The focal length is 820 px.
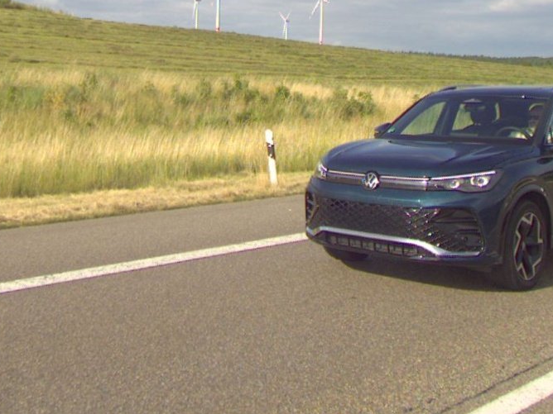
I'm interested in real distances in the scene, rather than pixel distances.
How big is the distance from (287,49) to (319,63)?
673 centimetres

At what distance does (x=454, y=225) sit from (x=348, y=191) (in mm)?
889

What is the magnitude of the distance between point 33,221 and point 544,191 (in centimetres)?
588

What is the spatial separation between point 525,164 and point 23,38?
5076cm

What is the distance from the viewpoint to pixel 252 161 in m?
18.0

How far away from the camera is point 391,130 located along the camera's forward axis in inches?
330

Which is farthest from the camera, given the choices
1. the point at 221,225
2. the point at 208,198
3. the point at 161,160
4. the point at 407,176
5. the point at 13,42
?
the point at 13,42

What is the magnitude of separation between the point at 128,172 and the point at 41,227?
19.9 feet

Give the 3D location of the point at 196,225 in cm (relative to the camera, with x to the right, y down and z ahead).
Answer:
(-98, 21, 1005)

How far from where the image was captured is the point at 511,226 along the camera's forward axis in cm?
681

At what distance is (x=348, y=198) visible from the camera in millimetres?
7254

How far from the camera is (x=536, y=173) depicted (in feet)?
23.3

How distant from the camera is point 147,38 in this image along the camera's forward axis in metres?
67.2

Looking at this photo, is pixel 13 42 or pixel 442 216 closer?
pixel 442 216

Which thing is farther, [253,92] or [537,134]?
[253,92]

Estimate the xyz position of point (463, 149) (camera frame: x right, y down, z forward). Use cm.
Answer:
(146, -47, 694)

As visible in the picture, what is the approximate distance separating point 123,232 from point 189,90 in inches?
1092

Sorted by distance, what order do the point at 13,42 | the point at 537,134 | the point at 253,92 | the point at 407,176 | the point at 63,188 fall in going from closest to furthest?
the point at 407,176 → the point at 537,134 → the point at 63,188 → the point at 253,92 → the point at 13,42

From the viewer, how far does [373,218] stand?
7166 millimetres

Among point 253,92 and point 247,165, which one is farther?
point 253,92

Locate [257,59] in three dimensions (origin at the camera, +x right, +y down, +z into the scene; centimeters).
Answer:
(-149, -1149, 6698)

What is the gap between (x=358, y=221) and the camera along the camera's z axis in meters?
7.24

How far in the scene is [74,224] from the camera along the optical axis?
10068 millimetres
